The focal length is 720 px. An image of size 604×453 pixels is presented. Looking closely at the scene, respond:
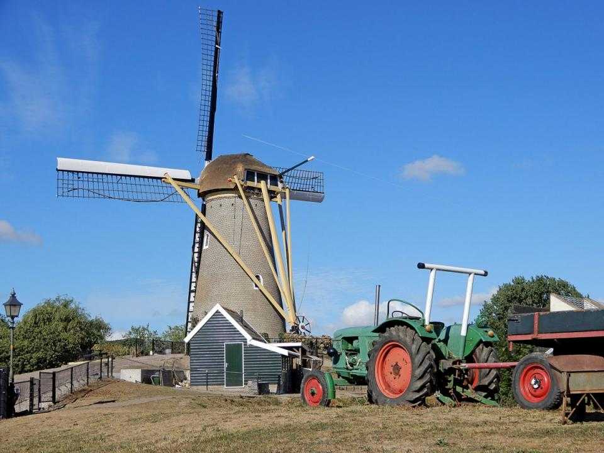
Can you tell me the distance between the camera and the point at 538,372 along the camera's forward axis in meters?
11.6

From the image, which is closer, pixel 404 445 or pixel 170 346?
pixel 404 445

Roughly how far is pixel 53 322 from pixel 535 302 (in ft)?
129

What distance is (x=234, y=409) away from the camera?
49.8 feet

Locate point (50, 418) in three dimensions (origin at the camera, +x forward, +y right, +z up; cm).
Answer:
(1755, -614, -468)

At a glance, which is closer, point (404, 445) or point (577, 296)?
point (404, 445)

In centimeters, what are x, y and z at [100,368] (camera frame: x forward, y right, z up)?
(3123, -876, -617)

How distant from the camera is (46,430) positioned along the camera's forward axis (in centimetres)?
1517

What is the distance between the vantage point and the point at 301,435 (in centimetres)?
1075

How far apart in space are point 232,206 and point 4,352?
31095 millimetres

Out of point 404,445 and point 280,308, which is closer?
point 404,445

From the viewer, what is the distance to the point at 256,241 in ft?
123

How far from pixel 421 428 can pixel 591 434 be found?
2419mm

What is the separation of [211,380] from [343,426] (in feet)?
73.5

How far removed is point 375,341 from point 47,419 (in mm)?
8333

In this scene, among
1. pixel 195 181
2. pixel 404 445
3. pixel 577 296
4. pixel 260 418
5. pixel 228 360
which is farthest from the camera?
pixel 577 296

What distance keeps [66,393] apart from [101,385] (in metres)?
1.44

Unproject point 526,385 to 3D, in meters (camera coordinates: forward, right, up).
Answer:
(11.74, 3.66, -2.60)

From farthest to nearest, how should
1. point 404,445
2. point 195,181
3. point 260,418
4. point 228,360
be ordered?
point 195,181 → point 228,360 → point 260,418 → point 404,445

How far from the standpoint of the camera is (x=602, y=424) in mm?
10188

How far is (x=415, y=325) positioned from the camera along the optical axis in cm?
1367

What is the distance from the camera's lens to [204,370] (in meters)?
32.9

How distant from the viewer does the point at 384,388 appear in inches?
551
